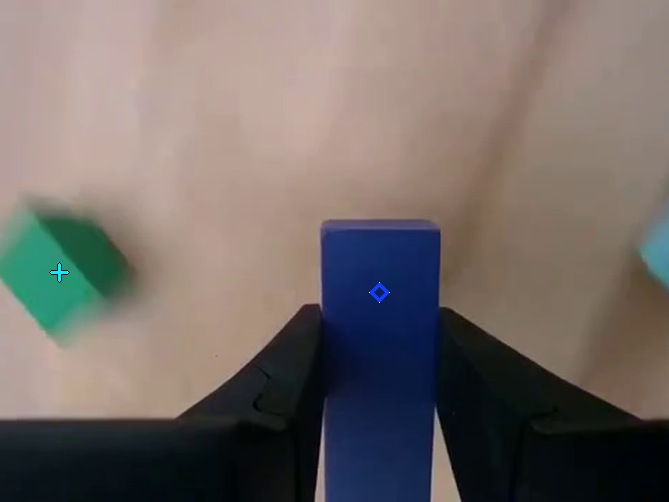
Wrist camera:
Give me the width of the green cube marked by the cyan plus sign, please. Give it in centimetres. around 3.6 cm
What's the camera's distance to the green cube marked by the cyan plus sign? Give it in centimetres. around 14.7 cm
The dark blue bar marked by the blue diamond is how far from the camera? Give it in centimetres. around 9.3 cm
